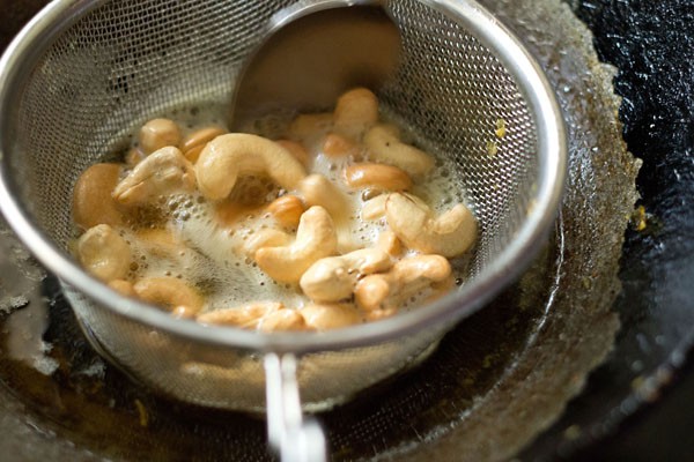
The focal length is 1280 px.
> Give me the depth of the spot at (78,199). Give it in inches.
12.8 in.
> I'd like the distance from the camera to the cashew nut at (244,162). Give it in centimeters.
32.8 cm.
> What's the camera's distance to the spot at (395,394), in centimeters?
30.9 cm.
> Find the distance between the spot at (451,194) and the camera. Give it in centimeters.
34.5 cm.
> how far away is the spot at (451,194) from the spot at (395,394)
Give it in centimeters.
6.3 cm.
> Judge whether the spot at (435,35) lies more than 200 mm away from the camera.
Yes.
